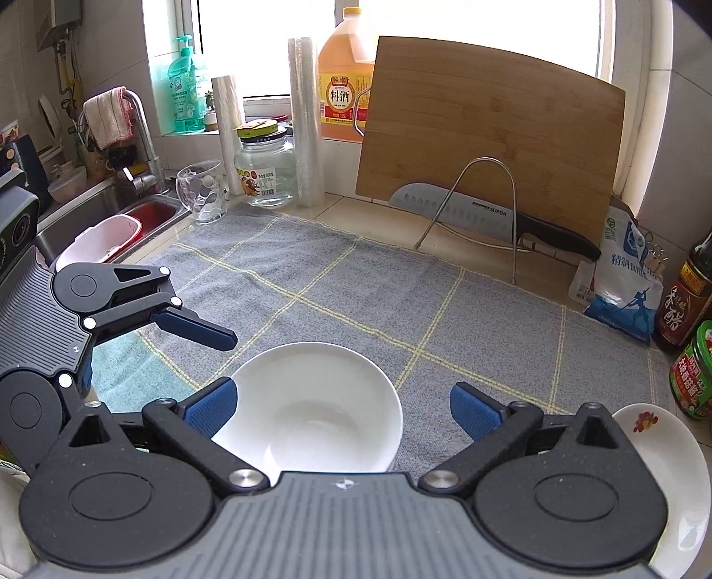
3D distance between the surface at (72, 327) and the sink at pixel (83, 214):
40 in.
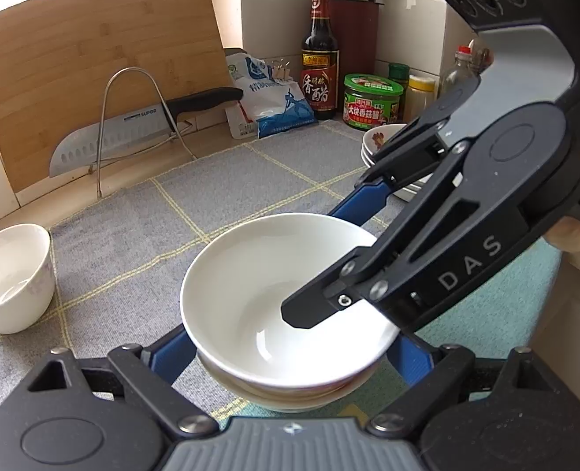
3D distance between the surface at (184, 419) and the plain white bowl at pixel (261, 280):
5 in.
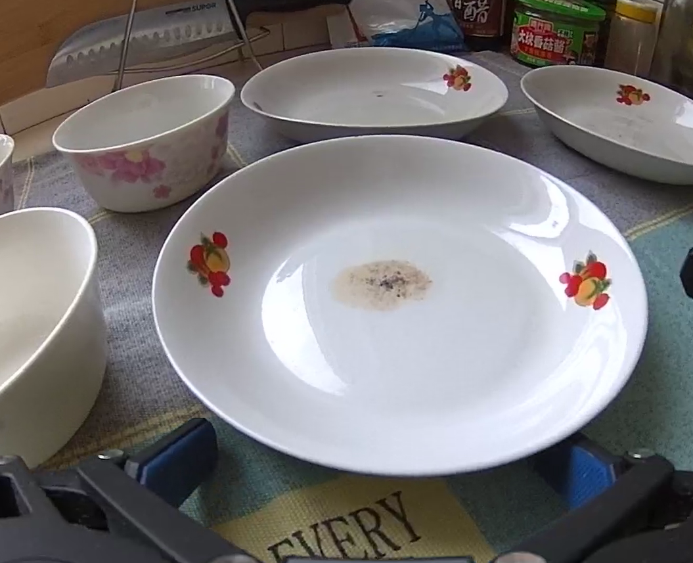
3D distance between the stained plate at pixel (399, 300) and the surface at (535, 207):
3 in.
